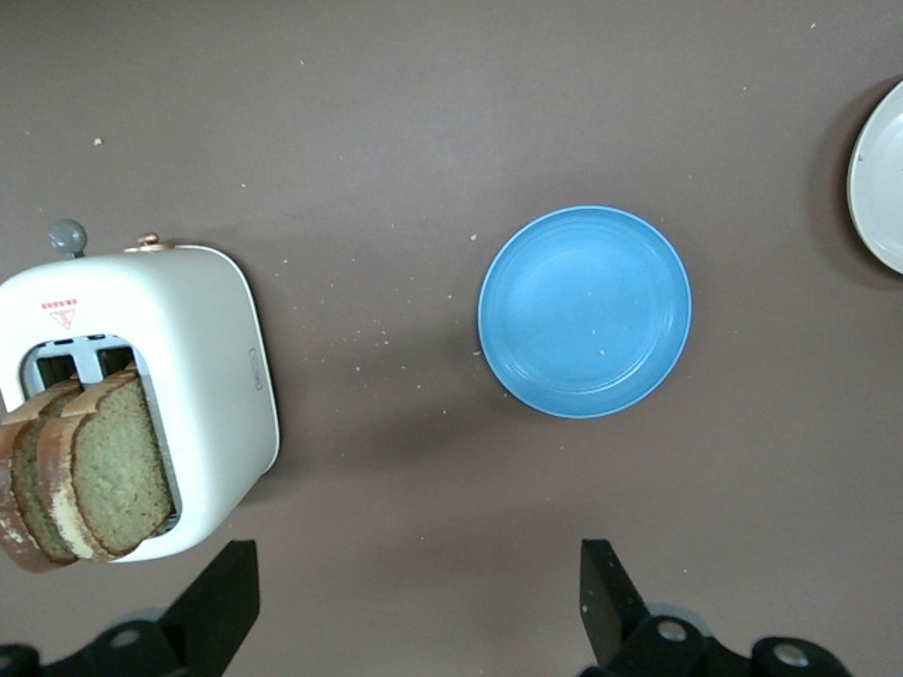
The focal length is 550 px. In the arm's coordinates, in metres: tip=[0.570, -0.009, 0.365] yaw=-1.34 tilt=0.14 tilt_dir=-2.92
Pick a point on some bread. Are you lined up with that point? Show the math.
Bread: pixel (85, 474)
Going straight down, the gripper lands at: (445, 320)
Error right in the image ≈ -0.207 m
Error up in the image ≈ -0.044 m
Image right, in the arm's axes = (cos(yaw), sin(yaw)) = (cos(-1.34), sin(-1.34)) = (0.229, -0.973)
Image up, in the arm's axes = (-sin(yaw), cos(yaw)) = (0.973, 0.229)
Move = error right × image right + error up × image up = -0.207 × (0.229, -0.973) + (-0.044) × (0.973, 0.229) = (-0.090, 0.191) m
Goal = tip + move = (0.570, -0.009) + (-0.090, 0.191) = (0.480, 0.182) m
Length of the move = √((-0.090)² + 0.191²) = 0.211 m
Lined up (within 0.02 m)? 0.211 ≥ 0.02, so no
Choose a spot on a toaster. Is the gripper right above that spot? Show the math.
Toaster: pixel (198, 351)
Going straight down, the gripper lands at: (445, 320)
Error right in the image ≈ -0.176 m
Error up in the image ≈ 0.006 m, after correcting for the viewing angle (in raw pixels, the point is below the landing spot)
Image right, in the arm's axes = (cos(yaw), sin(yaw)) = (cos(-1.34), sin(-1.34)) = (0.229, -0.973)
Image up, in the arm's axes = (-sin(yaw), cos(yaw)) = (0.973, 0.229)
Move = error right × image right + error up × image up = -0.176 × (0.229, -0.973) + 0.006 × (0.973, 0.229) = (-0.034, 0.173) m
Goal = tip + move = (0.570, -0.009) + (-0.034, 0.173) = (0.536, 0.164) m
Length of the move = √((-0.034)² + 0.173²) = 0.176 m
Lined up (within 0.02 m)? 0.176 ≥ 0.02, so no
